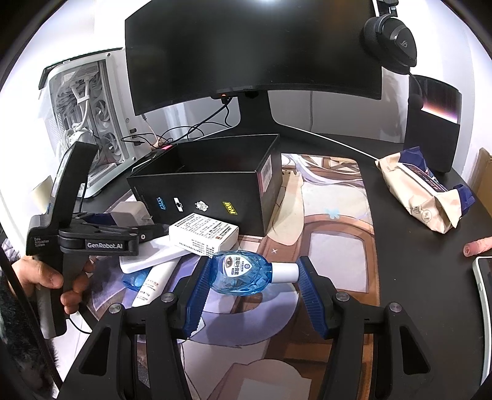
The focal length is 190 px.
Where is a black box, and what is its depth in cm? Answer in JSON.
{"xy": [217, 178], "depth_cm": 16.1}
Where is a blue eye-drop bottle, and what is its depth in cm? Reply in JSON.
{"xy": [238, 272], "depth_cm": 10.7}
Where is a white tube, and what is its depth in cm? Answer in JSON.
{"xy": [157, 278], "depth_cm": 14.5}
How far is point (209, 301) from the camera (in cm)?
14.0
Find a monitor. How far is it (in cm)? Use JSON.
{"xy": [216, 63], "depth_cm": 28.2}
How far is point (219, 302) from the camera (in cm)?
13.9
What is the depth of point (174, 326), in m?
0.060
